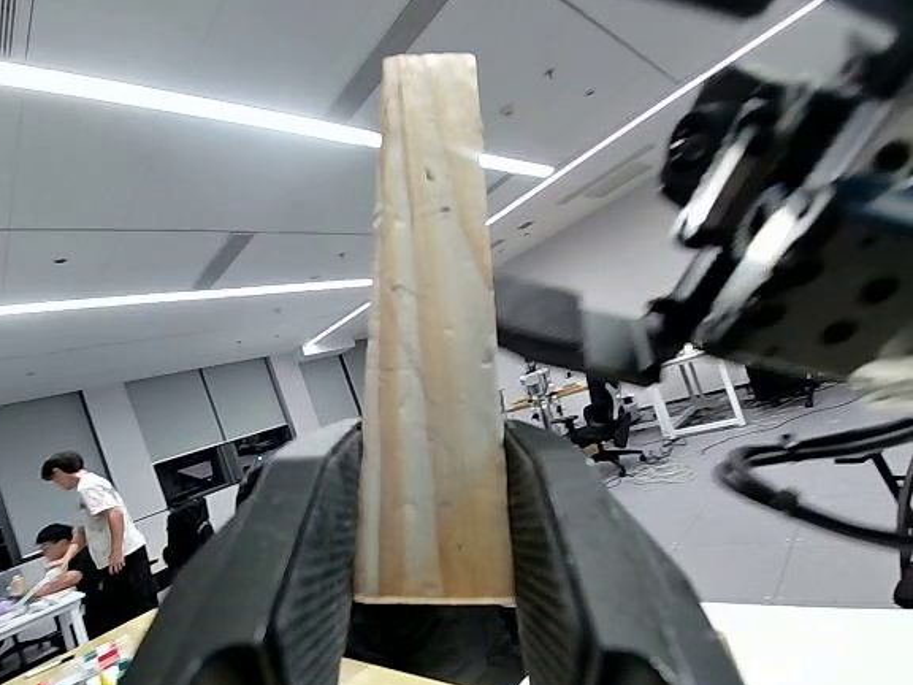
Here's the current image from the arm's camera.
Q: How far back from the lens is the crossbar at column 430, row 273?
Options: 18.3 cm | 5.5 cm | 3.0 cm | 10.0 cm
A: 10.0 cm
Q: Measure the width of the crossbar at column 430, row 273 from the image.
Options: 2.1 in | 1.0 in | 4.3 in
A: 1.0 in
